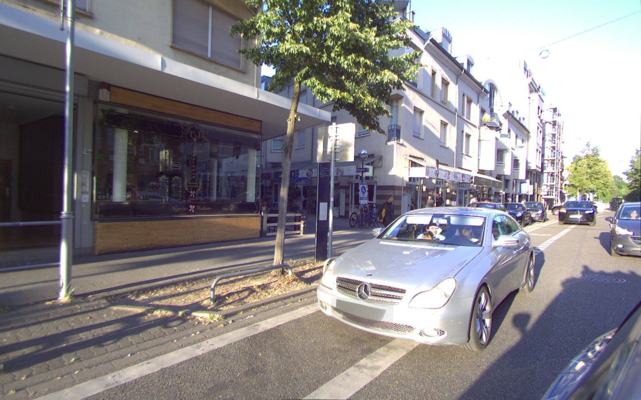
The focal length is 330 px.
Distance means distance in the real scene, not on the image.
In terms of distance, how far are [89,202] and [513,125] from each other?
40.7m

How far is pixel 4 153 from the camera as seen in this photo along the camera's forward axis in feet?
33.4

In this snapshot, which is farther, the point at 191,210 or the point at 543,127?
the point at 543,127

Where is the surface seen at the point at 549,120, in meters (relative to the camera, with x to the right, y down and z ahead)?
(38.35, -12.06, 54.44)

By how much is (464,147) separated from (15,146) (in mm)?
25576

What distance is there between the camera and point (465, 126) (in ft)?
82.2

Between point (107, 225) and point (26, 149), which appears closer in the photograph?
point (107, 225)

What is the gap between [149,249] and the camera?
7.98m

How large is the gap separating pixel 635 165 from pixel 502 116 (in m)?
49.8

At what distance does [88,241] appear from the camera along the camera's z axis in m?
7.16

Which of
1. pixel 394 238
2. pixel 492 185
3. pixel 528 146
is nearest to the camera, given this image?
pixel 394 238

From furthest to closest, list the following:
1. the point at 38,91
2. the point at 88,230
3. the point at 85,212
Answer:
the point at 85,212
the point at 88,230
the point at 38,91

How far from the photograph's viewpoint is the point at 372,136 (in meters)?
18.8

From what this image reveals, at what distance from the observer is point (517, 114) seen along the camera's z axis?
3606 cm

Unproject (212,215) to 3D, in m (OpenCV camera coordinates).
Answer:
(-2.88, 0.53, 9.22)

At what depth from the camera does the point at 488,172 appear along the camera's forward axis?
30192 mm

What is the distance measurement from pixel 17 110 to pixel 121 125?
3262 millimetres

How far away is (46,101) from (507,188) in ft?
126

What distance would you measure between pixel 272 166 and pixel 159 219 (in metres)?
22.1

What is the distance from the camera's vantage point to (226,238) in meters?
9.62

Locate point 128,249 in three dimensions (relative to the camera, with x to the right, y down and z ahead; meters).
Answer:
(-4.31, 1.17, 7.61)

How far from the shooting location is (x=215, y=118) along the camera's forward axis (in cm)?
931

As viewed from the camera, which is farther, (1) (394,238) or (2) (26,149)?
(2) (26,149)
